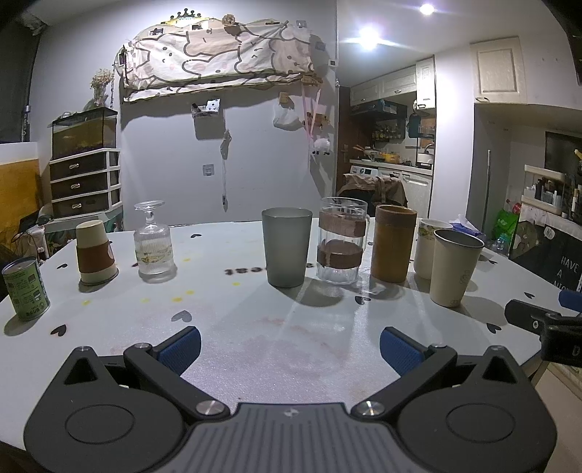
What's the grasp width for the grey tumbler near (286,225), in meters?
0.06 meters
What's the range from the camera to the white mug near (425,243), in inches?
17 inches
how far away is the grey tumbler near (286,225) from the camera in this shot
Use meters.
0.37 meters
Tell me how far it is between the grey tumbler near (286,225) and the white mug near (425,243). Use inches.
10 inches
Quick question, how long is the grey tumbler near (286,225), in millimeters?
125 millimeters
